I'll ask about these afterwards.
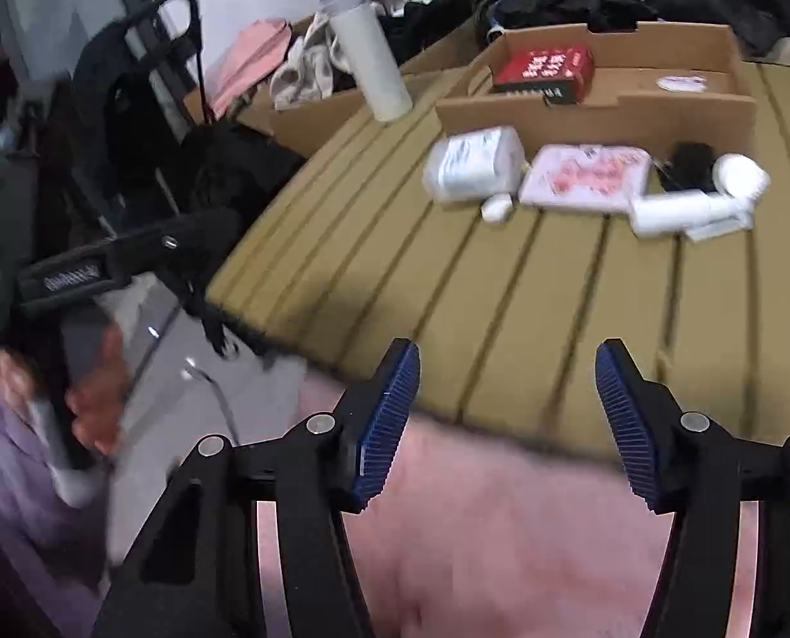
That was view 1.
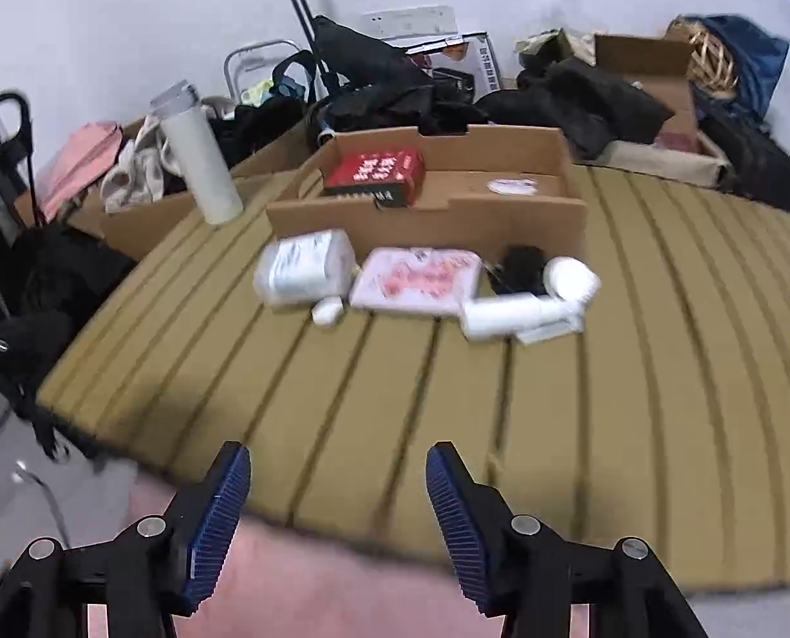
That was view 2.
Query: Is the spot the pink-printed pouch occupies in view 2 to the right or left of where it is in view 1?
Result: left
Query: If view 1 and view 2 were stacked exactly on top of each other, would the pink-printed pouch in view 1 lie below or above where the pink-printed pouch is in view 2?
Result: above
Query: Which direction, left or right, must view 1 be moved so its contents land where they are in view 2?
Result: left
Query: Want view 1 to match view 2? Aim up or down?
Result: up
